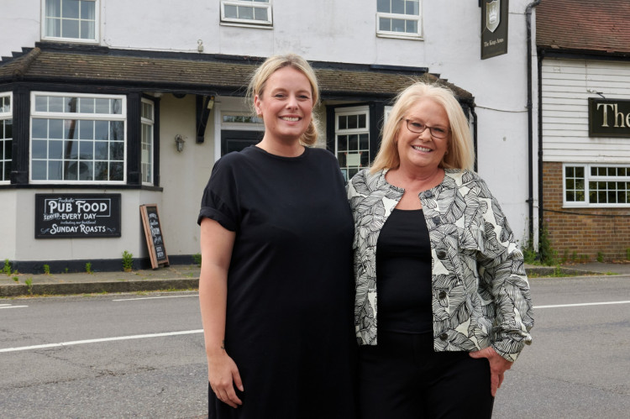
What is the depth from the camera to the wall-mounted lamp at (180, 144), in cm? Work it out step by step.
Edge pixels: (178, 134), (181, 152)
Real size parallel to the image plane: about 37.1 cm
Size in pixels = sqrt((181 - 178)^2 + (152 - 134)^2) = 18 px
Focal length: about 690 px
Distance from the camera = focal length * real size / size in pixels = 690 * 37.1 / 18 = 1422.2 cm
